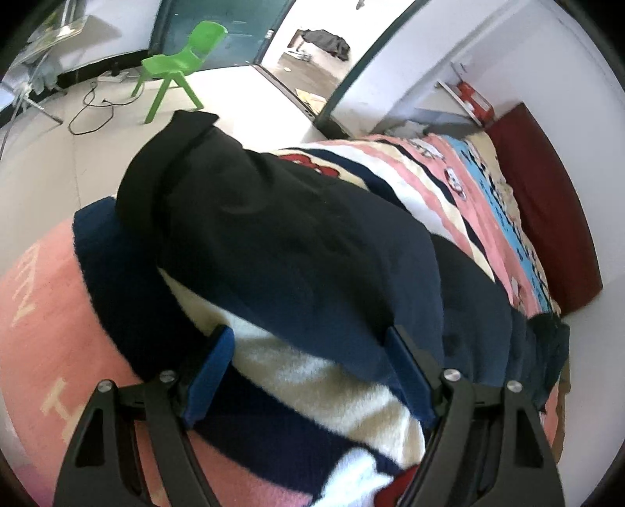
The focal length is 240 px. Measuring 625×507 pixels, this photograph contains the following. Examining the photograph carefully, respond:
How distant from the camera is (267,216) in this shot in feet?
0.343

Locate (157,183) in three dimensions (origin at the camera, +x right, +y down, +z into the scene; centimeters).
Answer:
(-6.7, -3.5, 8.7)

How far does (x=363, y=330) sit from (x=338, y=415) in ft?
0.165

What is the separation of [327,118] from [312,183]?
121.2 centimetres

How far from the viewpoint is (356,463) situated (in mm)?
94

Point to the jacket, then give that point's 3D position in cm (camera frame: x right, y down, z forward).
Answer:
[297, 249], at (-0.5, -0.6, 10.5)

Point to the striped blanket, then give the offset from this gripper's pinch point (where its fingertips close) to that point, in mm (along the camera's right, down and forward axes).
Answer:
[312, 374], offset (2, 24, -14)

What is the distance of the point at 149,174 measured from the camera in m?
0.085

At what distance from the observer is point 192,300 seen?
10.4cm

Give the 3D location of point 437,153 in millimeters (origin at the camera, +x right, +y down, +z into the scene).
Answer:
(327, -277, 501)

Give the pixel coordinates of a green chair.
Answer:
(179, 66)

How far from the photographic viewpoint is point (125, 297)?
8.8cm

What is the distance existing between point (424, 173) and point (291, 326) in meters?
0.365

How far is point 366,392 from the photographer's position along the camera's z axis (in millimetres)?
125

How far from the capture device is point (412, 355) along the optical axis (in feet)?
0.272

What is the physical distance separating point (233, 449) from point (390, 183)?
0.303 meters

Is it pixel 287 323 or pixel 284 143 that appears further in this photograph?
pixel 284 143

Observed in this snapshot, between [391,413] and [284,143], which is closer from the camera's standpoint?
[391,413]

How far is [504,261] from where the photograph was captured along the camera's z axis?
1.614ft

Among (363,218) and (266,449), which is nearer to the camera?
(266,449)
